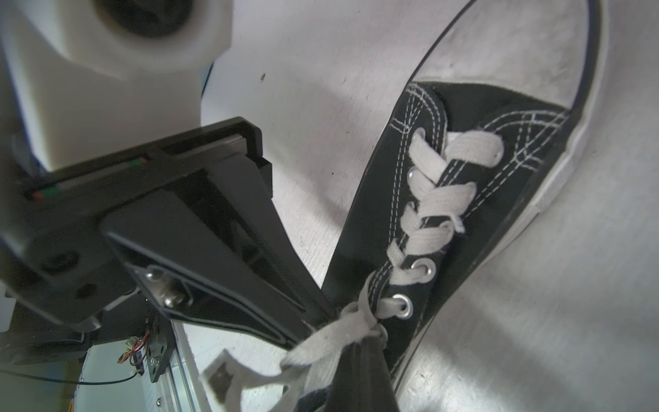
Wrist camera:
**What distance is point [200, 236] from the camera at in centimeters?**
~8cm

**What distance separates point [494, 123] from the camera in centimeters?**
~9cm

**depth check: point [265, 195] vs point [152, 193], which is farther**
Point [265, 195]

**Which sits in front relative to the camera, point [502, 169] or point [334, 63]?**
Point [502, 169]

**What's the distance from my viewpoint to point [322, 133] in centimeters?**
~20cm

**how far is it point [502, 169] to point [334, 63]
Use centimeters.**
~17cm

